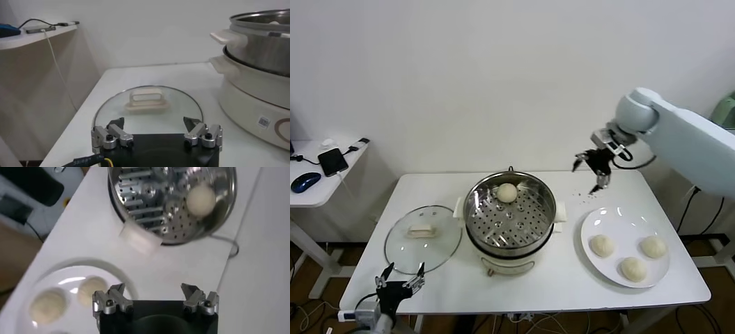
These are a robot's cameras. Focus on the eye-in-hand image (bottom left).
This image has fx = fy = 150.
What's the depth to the baozi @ (200, 198)?
a. 761 millimeters b. 361 millimeters
=> b
Find the depth of the spot at (178, 234).
a. 604 millimeters b. 380 millimeters
=> b
Could you check if the spot at (106, 201) is closer to the camera than 370 millimeters?
a. No b. Yes
=> a
How far back from the lens is the spot at (32, 327)?
a. 410 millimeters b. 187 millimeters
=> a
Estimate the camera's range to the spot at (163, 324).
a. 382 millimeters b. 265 millimeters c. 184 millimeters d. 127 millimeters
=> d
Estimate how far from the lens the spot at (57, 183) is.
a. 915 millimeters b. 1491 millimeters c. 561 millimeters d. 344 millimeters
=> a
the camera and the spot at (191, 322) less than 56 millimeters apart?
a. Yes b. No
=> b
